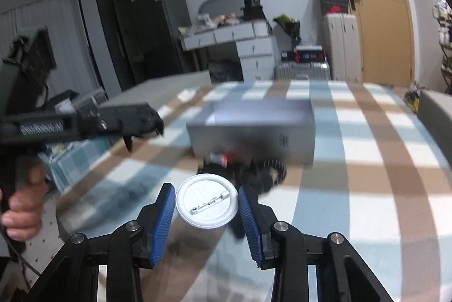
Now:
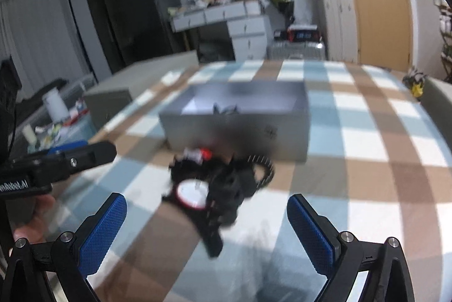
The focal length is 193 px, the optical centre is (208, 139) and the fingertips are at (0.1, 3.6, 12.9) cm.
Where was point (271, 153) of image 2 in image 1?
[283, 157]
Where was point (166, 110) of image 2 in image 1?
[192, 121]
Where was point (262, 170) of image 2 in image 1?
[276, 171]
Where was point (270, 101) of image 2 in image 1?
[282, 115]
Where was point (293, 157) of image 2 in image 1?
[302, 161]
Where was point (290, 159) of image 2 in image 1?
[299, 162]
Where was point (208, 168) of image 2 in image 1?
[231, 170]
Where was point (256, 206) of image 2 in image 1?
[272, 201]
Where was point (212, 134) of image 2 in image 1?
[233, 142]
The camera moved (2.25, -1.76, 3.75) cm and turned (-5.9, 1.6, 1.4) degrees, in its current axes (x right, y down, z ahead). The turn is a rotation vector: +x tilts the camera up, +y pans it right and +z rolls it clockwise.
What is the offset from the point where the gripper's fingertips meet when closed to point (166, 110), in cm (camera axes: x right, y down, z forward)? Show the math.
In image 1: (192, 121)
Lens distortion: small
Corrected for the turn = (192, 121) rotated by (5.9, -1.6, -1.4) degrees = (186, 101)
Parallax in x = 186 − 166 = 20 px
Pixels from centre = 186 − 208 = -22 px
Depth = (focal length × move right − pixels from centre × move ahead) / parallax = (193 × 2.25 − (-22) × 3.75) / 20 = (434.25 − (-82.5)) / 20 = 516.75 / 20 = 25.8 cm
Right of the camera ≈ -5.7 cm
Down from the camera ≈ -4.0 cm
Offset = (right, down, depth) − fingertips = (-5.7, -4.0, 25.8) − (0.1, 3.6, 12.9) = (-5.8, -7.6, 12.9) cm
Would the fingertips close on that exact spot? no
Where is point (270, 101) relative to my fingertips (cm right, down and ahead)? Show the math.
In image 1: (282, 115)
Lens distortion: small
Corrected for the turn = (282, 115) rotated by (5.9, -1.6, -1.4) degrees = (276, 93)
Parallax in y = 93 − 101 = -8 px, too small to triangulate
Depth by eye ≈ 26.8 cm
Right of the camera ≈ 9.1 cm
Down from the camera ≈ -5.5 cm
Offset = (right, down, depth) − fingertips = (9.1, -5.5, 26.8) − (0.1, 3.6, 12.9) = (9.0, -9.1, 13.9) cm
Would the fingertips close on that exact spot? no
